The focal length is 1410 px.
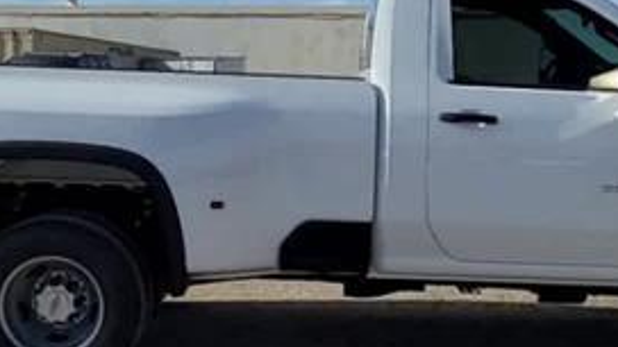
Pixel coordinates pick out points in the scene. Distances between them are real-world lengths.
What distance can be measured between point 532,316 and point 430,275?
92.1 inches

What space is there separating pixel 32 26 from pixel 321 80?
5002cm

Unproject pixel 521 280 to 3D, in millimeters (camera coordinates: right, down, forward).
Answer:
(1084, 545, 7166)

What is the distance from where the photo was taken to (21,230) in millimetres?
6904

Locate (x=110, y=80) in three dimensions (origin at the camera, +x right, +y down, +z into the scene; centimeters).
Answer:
(-96, -45, 691)

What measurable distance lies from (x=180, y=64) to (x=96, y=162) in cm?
116

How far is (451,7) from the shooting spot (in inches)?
285

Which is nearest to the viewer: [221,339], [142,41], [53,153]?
[53,153]

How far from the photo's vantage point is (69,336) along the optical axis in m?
6.95

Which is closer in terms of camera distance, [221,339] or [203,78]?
[203,78]

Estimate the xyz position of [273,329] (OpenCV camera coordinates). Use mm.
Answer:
(-212, 953, 8616)

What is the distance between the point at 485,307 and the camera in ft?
31.4

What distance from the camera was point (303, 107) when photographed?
6.94 meters

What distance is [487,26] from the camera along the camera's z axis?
7.36 metres

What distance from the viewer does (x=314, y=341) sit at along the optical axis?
8.29 meters

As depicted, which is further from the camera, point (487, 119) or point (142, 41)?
point (142, 41)

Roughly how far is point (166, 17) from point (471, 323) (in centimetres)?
4724

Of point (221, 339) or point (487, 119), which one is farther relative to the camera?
point (221, 339)

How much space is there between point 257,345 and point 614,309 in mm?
2810

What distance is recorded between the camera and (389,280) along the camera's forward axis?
7.23m

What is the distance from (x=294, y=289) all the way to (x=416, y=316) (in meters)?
1.31

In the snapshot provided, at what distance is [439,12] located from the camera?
7.19 meters

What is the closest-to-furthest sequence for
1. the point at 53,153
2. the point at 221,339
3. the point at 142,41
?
the point at 53,153 < the point at 221,339 < the point at 142,41
